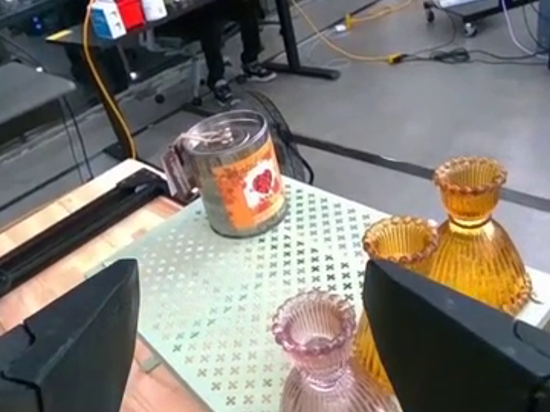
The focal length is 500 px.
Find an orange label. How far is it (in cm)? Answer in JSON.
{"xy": [246, 177], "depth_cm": 41.3}
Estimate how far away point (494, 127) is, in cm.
219.6
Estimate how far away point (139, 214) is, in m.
0.802
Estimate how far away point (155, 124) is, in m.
3.335
